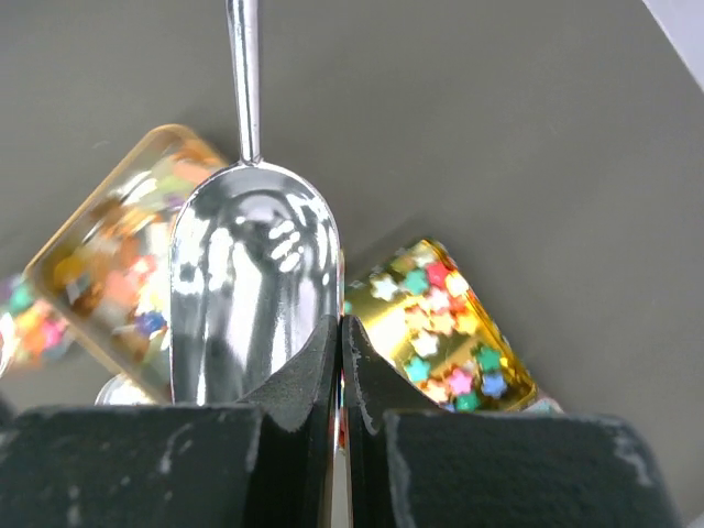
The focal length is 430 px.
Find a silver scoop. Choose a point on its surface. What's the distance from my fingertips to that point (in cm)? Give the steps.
Where the fingertips would meet: pixel (341, 326), depth: about 14.9 cm
Silver scoop: pixel (257, 274), depth: about 14.9 cm
Ahead = object depth - fingertip depth = 14.9 - 14.9 = 0.0 cm
Right of the fingertips: about -2.9 cm
Down from the fingertips: about -1.8 cm
Straight-line distance = sqrt(ahead^2 + right^2 + down^2) = sqrt(0.0^2 + (-2.9)^2 + (-1.8)^2) = 3.4 cm
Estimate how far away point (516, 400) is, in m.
0.390
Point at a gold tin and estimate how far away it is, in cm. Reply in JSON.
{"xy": [426, 321], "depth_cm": 39.6}
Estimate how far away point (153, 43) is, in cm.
38.3
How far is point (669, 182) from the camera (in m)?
0.408
